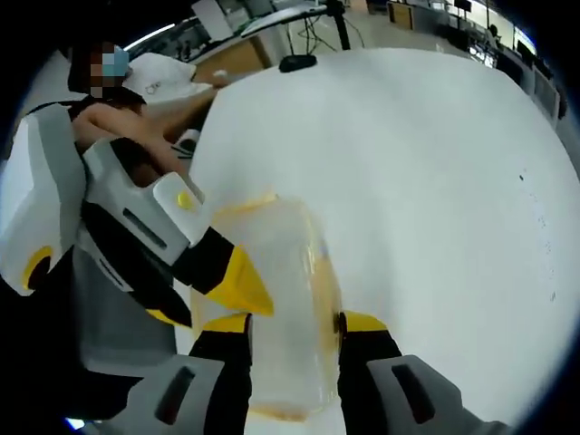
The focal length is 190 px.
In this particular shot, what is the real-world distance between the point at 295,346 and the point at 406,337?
115 mm

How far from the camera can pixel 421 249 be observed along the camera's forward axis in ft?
0.550

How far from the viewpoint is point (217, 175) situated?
11.62 inches

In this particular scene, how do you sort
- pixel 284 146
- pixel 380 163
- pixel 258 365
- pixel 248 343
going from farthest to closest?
1. pixel 284 146
2. pixel 380 163
3. pixel 258 365
4. pixel 248 343

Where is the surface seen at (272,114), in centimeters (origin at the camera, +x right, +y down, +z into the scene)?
(-3.8, -20.1, 31.3)

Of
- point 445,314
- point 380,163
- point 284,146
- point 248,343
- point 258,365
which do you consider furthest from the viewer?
point 284,146

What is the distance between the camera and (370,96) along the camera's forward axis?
26.5 cm

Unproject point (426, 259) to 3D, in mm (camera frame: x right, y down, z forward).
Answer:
(138, 38, 162)

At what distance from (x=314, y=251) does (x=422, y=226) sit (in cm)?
12.4

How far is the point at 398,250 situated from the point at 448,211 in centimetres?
8.3

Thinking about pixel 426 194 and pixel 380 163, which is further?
pixel 380 163

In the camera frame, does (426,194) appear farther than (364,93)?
No

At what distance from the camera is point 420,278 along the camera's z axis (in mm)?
158

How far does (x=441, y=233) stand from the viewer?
0.165 m

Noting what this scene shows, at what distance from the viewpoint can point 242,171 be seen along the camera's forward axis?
0.915ft

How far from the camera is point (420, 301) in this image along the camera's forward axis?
150mm

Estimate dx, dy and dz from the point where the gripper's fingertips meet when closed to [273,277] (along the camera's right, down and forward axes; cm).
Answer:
(-3.3, 0.5, 8.0)

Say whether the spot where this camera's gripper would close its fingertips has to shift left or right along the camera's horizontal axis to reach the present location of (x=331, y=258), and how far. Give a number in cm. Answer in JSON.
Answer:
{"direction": "right", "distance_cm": 2.8}

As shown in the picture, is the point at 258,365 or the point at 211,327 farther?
the point at 258,365

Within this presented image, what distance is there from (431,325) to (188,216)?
22.1cm

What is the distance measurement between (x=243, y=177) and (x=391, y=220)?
211 mm

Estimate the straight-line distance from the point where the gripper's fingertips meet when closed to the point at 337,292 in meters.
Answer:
0.065

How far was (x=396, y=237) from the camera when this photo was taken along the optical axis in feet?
0.594

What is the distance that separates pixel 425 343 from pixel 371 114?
0.316 metres

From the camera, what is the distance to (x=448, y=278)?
0.147m

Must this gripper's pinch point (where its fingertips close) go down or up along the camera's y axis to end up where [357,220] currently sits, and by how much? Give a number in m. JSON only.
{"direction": "up", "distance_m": 0.058}

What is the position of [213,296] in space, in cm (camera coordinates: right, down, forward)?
(-4.0, 3.7, 8.6)
